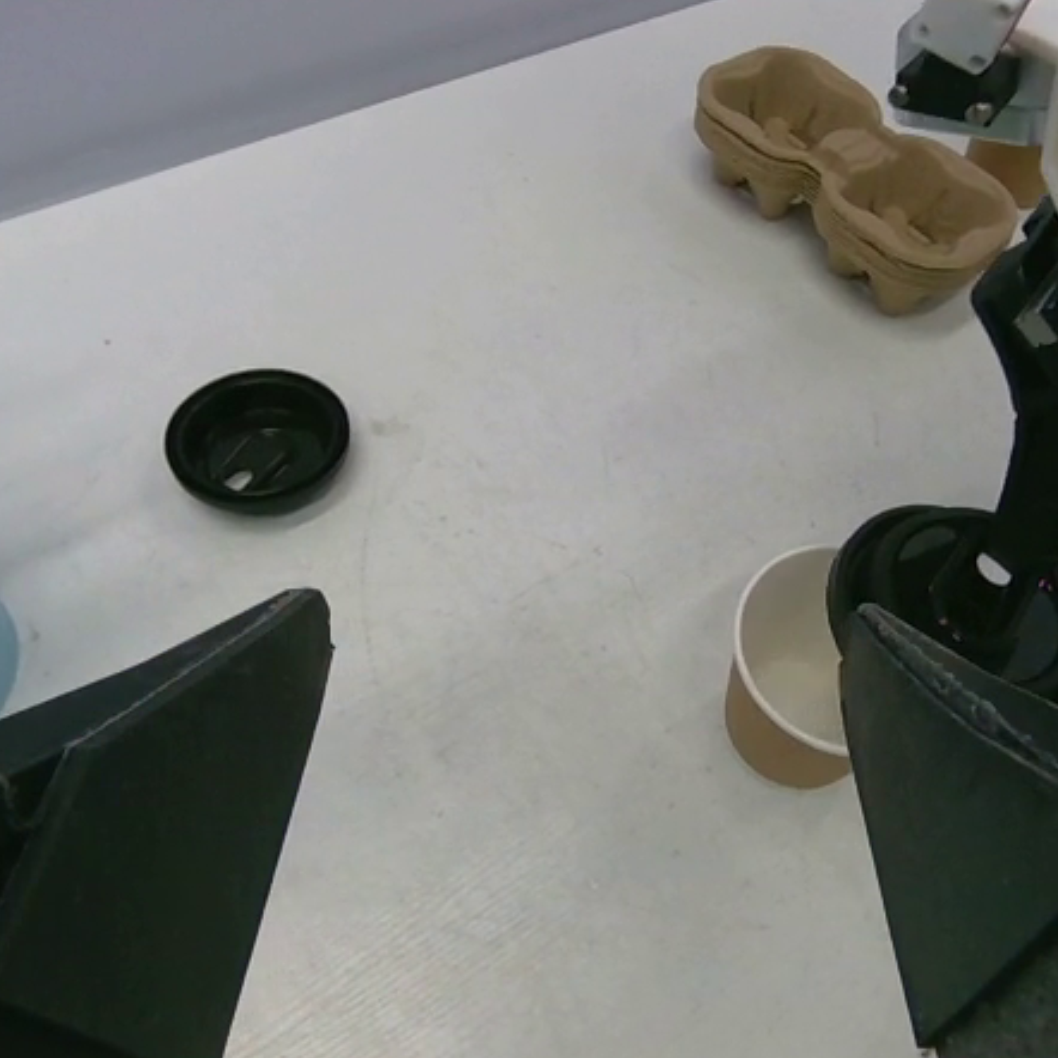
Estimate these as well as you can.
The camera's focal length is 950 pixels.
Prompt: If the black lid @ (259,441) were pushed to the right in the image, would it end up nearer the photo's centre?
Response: Yes

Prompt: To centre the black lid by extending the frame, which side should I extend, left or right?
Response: Left

